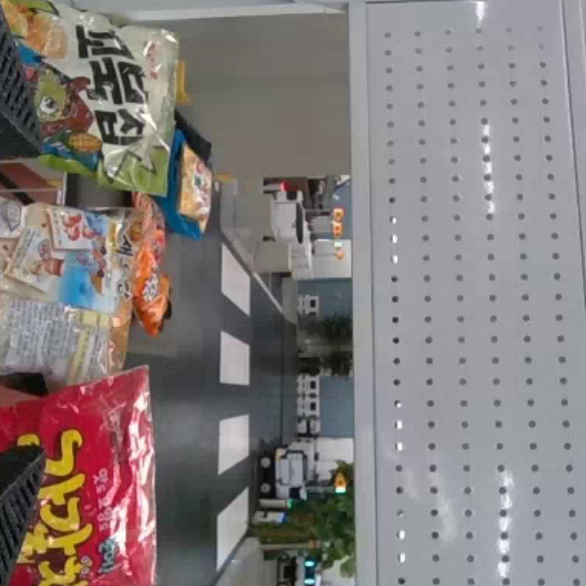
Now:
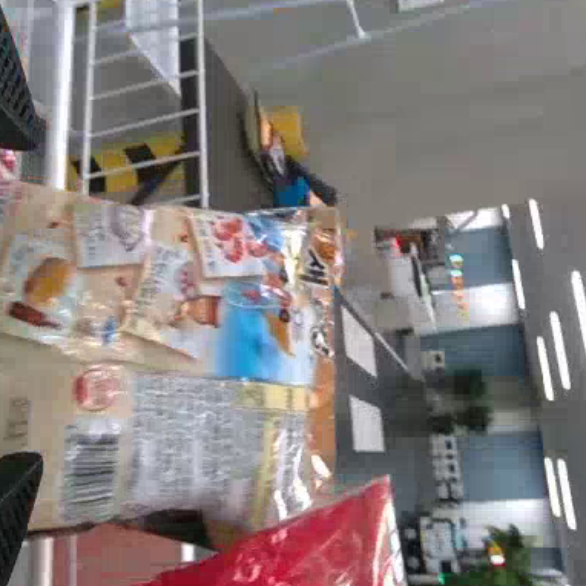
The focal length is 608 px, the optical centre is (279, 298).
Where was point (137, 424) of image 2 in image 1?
[9, 325]
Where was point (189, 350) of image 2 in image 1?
[42, 288]
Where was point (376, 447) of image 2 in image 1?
[242, 380]
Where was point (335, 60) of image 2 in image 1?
[224, 24]
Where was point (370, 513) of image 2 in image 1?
[134, 382]
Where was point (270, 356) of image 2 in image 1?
[89, 295]
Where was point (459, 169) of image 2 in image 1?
[327, 139]
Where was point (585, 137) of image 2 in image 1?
hidden
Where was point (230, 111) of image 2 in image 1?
hidden
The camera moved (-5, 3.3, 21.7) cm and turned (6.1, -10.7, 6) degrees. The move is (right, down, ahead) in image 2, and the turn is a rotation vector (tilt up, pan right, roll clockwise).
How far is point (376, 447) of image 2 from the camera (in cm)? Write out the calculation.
Match in image 1: (242, 380)
Lens distortion: small
Without the rotation = (242, 380) rotated by (-6.1, 10.7, -6) degrees = (369, 446)
Disparity in x = 369 − 376 = -7 px, too small to triangulate
Estimated depth ≈ 663.4 cm
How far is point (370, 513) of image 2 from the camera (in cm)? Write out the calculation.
Match in image 1: (134, 382)
Lens distortion: small
Without the rotation = (134, 382) rotated by (-6.1, 10.7, -6) degrees = (261, 455)
Disparity in x = 261 − 370 = -109 px
Pixels from centre = 261 − 279 = -18 px
Depth = (focal length × move right − pixels from centre × move ahead) ÷ disparity = (608 × (-5) − (-18) × 21.7) ÷ (-109) = (-3040 − (-390.6)) ÷ (-109) = -2649.4 ÷ (-109) = 24.3 cm
